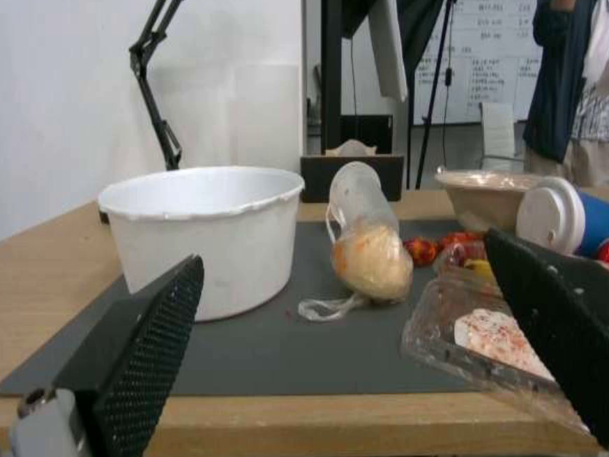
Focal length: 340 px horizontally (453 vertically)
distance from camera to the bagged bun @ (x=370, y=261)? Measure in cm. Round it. 34 cm
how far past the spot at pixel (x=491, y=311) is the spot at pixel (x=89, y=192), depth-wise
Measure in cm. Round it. 56 cm
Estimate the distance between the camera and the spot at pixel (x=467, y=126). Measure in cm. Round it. 264 cm
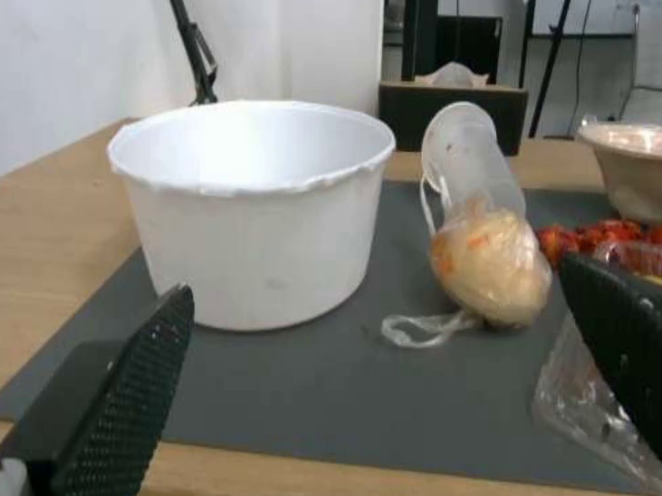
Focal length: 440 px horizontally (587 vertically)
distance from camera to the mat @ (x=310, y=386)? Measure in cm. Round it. 27 cm
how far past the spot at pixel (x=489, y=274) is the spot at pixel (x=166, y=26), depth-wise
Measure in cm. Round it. 48 cm
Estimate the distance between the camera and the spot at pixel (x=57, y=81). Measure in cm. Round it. 83 cm
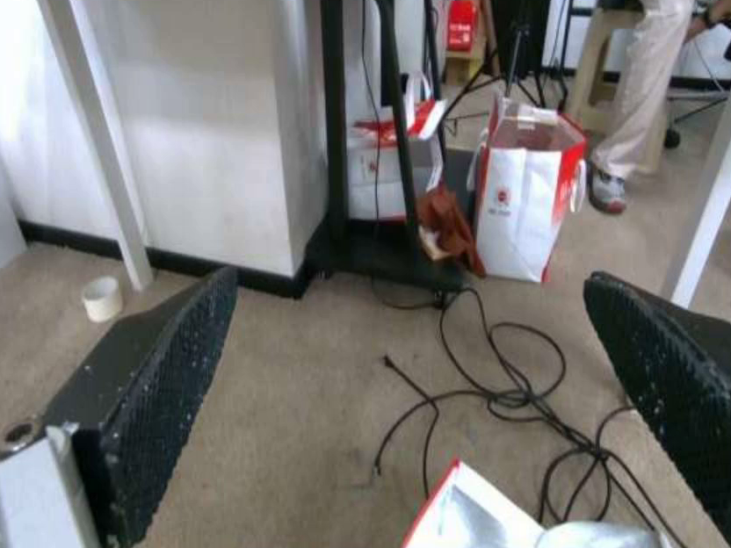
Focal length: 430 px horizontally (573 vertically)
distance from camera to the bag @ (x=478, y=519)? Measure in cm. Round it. 44 cm
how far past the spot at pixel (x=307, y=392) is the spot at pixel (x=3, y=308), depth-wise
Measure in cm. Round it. 20 cm
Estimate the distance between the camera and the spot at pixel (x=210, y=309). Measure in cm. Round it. 10 cm
